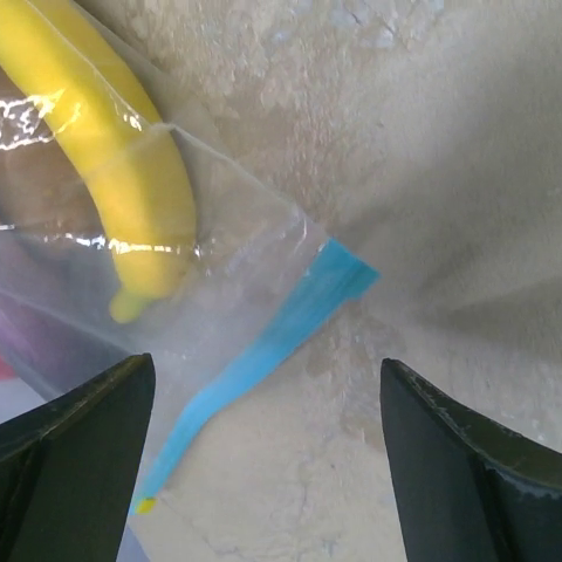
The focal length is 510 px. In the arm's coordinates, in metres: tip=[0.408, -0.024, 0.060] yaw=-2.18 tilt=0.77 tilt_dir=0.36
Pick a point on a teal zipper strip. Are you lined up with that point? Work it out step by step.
Teal zipper strip: pixel (337, 280)
Where the gripper would land if it went straight down: (350, 310)
Offset right in the picture ≈ -0.005 m
Offset up in the picture ≈ 0.011 m
Picture right, in the arm's axes = (cos(yaw), sin(yaw)) = (cos(-2.18), sin(-2.18)) = (-0.572, -0.820)
Picture up, in the arm's axes = (-sin(yaw), cos(yaw)) = (0.820, -0.572)
Move = offset right × picture right + offset up × picture up = -0.005 × (-0.572, -0.820) + 0.011 × (0.820, -0.572) = (0.012, -0.002) m
New position = tip + move = (0.408, -0.024) + (0.012, -0.002) = (0.420, -0.026) m
Length of the move = √(0.012² + (-0.002)²) = 0.012 m
Lined up (within 0.02 m)? 0.012 < 0.02, so yes
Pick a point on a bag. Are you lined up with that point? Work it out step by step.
Bag: pixel (55, 228)
Where the gripper would land if it went straight down: (350, 310)
Offset right in the picture ≈ -0.102 m
Offset up in the picture ≈ 0.022 m
Picture right, in the arm's axes = (cos(yaw), sin(yaw)) = (cos(-2.18), sin(-2.18)) = (-0.572, -0.820)
Picture up, in the arm's axes = (-sin(yaw), cos(yaw)) = (0.820, -0.572)
Move = offset right × picture right + offset up × picture up = -0.102 × (-0.572, -0.820) + 0.022 × (0.820, -0.572) = (0.076, 0.071) m
New position = tip + move = (0.408, -0.024) + (0.076, 0.071) = (0.484, 0.047) m
Length of the move = √(0.076² + 0.071²) = 0.104 m
Lined up (within 0.02 m)? 0.104 ≥ 0.02, so no
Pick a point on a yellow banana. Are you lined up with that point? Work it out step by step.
Yellow banana: pixel (59, 59)
Where the gripper would land if it went straight down: (350, 310)
Offset right in the picture ≈ -0.095 m
Offset up in the picture ≈ 0.081 m
Picture right, in the arm's axes = (cos(yaw), sin(yaw)) = (cos(-2.18), sin(-2.18)) = (-0.572, -0.820)
Picture up, in the arm's axes = (-sin(yaw), cos(yaw)) = (0.820, -0.572)
Move = offset right × picture right + offset up × picture up = -0.095 × (-0.572, -0.820) + 0.081 × (0.820, -0.572) = (0.121, 0.032) m
New position = tip + move = (0.408, -0.024) + (0.121, 0.032) = (0.529, 0.008) m
Length of the move = √(0.121² + 0.032²) = 0.125 m
Lined up (within 0.02 m)? 0.125 ≥ 0.02, so no
